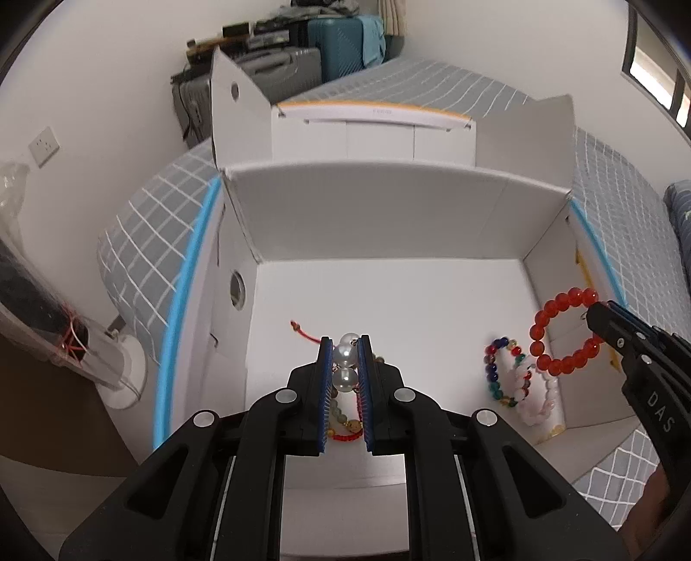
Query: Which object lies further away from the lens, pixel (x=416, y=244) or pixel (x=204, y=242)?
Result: pixel (x=416, y=244)
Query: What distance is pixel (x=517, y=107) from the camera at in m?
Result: 0.247
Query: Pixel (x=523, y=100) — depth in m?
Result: 0.660
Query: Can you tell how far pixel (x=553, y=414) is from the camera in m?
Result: 0.189
